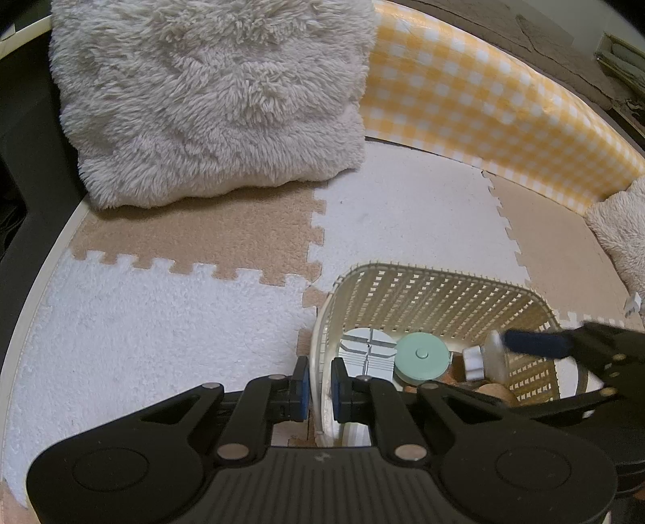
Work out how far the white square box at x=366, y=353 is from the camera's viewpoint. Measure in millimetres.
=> 243 mm
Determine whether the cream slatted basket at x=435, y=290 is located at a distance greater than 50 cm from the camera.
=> No
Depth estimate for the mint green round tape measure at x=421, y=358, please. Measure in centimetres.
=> 24.3 cm
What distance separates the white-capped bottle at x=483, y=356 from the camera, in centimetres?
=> 23.2 cm
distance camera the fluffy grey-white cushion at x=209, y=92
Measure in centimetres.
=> 21.6 cm
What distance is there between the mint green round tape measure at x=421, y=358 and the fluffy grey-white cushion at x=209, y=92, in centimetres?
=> 30.5 cm
